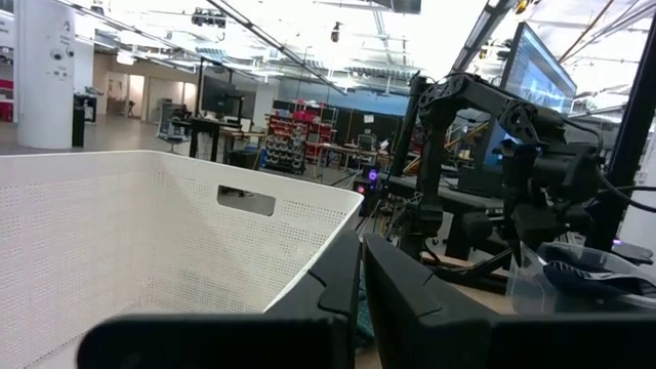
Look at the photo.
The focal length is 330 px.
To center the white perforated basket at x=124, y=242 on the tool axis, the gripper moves 26 centimetres to the left and 14 centimetres down.
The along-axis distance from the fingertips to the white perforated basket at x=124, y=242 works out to 25 centimetres.
